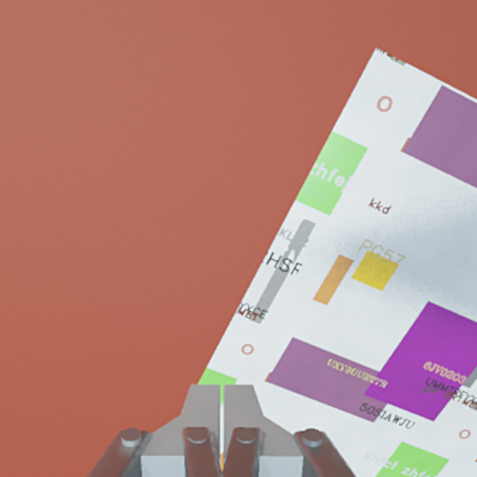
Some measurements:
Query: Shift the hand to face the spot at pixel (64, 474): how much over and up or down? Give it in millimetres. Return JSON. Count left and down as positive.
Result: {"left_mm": 98, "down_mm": 159}
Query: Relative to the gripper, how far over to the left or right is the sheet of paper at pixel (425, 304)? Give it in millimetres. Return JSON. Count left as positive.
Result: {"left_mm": -107}
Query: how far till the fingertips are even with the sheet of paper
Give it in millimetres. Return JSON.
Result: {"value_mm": 133}
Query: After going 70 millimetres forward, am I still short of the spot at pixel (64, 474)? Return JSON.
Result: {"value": true}
